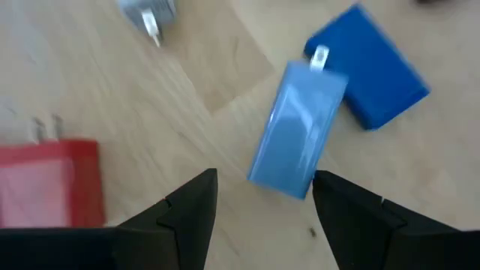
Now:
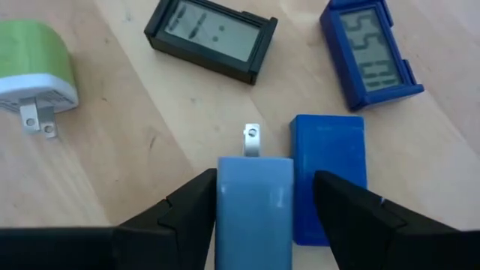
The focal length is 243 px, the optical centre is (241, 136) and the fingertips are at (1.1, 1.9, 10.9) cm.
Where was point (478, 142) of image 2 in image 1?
out of view
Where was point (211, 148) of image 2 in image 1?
[287, 52]
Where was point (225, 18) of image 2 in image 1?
out of view
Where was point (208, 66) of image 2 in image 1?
out of view
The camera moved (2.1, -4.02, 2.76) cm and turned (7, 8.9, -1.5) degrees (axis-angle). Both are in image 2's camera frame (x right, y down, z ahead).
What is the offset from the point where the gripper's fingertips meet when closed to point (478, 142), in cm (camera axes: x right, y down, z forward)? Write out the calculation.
Match in image 1: out of view, so can't triangulate
Estimated depth ≈ 13.5 cm
Right of the camera ≈ 13.4 cm
Down from the camera ≈ 0.3 cm
Offset = (right, down, depth) - fingertips = (13.4, 0.3, 13.5) - (1.1, 1.9, 10.9) = (12.3, -1.6, 2.6) cm
Would closing now pinch that exact spot? no
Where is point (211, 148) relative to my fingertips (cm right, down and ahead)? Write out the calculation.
Match in image 1: (287, 52)
Lens distortion: small
With the camera's turn undone = (287, 52) rotated by (-7, -8.9, 1.5) degrees = (249, 86)
Disparity in y = 86 - 148 = -62 px
Pixels from centre = 86 - 136 = -50 px
Depth = (focal length * move down - pixels from centre * move ahead) / disparity = (243 * (-4.02) - (-50) * 2.76) / (-62) = (-976.86 - (-138)) / (-62) = -838.86 / (-62) = 13.5 cm
Right of the camera = (x - centre x) * depth / focal length = (211 - 241) * 13.5 / 243 = -1.7 cm
Down from the camera = (y - centre y) * depth / focal length = (148 - 136) * 13.5 / 243 = 0.7 cm
Offset = (right, down, depth) - fingertips = (-1.7, 0.7, 13.5) - (1.1, 1.9, 10.9) = (-2.8, -1.2, 2.6) cm
Would closing now pinch that exact spot? no
